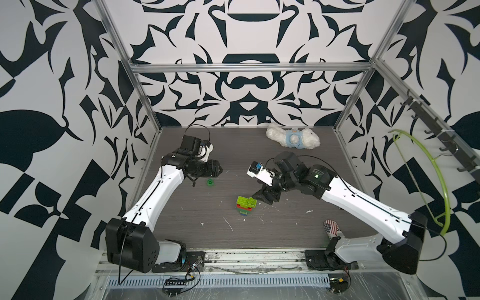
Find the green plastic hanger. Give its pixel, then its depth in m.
(395, 136), 0.800 m
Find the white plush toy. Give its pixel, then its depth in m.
(294, 138), 1.014 m
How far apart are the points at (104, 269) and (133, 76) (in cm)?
86.3
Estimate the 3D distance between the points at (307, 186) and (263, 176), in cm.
15.9
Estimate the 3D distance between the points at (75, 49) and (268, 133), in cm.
89.0
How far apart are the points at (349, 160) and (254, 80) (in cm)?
73.4
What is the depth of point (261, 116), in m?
1.22
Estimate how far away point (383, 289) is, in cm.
70.1
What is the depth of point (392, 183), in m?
0.79
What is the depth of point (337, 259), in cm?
65.0
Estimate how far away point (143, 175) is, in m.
1.06
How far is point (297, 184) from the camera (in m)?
0.53
